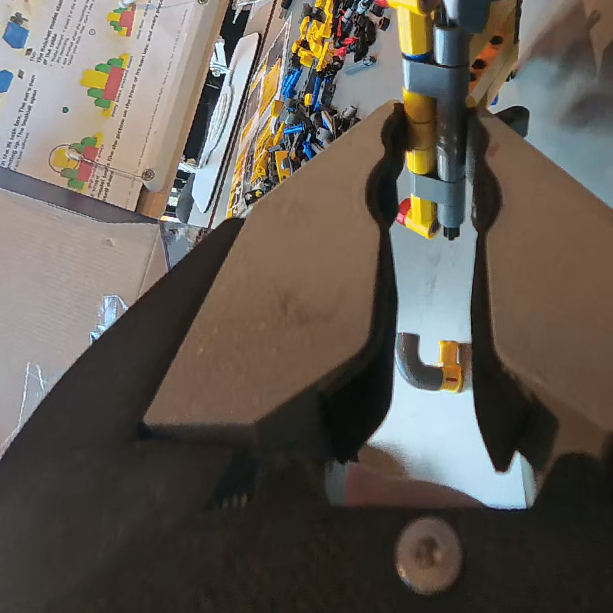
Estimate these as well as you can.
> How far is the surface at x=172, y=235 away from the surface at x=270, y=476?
17.8 inches
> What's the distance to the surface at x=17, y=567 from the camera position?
2.7 inches
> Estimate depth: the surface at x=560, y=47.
6.1 inches
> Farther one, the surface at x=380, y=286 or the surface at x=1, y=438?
the surface at x=1, y=438
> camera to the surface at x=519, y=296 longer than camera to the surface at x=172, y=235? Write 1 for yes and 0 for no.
0
